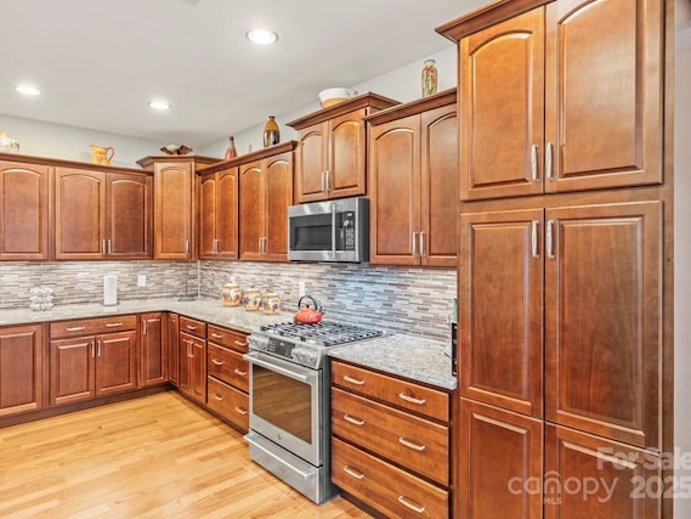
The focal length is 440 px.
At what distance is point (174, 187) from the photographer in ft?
15.0

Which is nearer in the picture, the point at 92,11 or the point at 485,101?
the point at 485,101

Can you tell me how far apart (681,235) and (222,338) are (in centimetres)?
295

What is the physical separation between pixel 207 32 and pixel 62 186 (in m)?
2.53

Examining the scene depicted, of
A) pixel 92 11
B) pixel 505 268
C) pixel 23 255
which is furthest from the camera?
pixel 23 255

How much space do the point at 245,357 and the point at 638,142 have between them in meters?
2.49

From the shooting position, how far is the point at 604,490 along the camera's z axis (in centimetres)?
150

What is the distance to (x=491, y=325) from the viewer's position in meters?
1.79

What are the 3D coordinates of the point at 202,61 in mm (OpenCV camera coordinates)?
(-956, -1318, 2881)

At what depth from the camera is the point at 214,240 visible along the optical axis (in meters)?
4.36

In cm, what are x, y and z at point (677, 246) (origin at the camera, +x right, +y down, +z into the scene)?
(106, -4, 143)

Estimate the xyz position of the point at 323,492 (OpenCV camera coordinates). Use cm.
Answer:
(-13, 133, 248)

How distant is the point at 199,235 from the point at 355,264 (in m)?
2.33

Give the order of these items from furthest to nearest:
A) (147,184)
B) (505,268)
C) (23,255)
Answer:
(147,184) > (23,255) > (505,268)

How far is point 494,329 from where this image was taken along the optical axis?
1777 millimetres

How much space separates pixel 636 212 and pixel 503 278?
503 millimetres

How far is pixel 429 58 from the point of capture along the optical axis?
9.30 feet

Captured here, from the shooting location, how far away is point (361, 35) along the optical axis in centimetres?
257

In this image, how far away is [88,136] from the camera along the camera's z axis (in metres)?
4.44

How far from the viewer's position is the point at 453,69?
8.88ft

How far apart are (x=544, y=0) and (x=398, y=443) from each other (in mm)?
1969

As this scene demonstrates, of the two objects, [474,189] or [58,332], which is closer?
[474,189]

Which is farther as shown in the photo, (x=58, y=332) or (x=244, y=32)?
(x=58, y=332)
